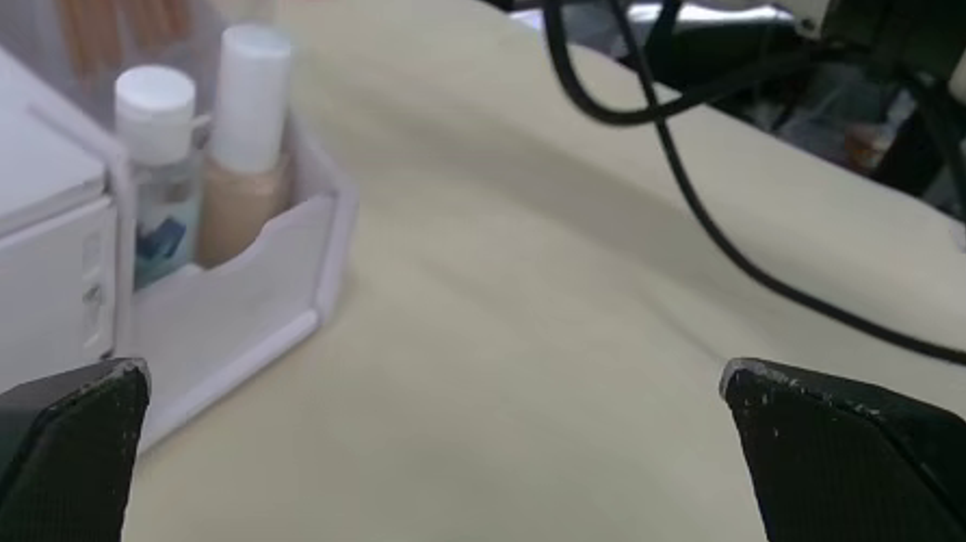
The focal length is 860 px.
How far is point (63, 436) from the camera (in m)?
0.076
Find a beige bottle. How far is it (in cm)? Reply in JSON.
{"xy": [245, 161], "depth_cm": 29.4}
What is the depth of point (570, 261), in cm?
43.4
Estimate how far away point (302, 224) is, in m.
0.307
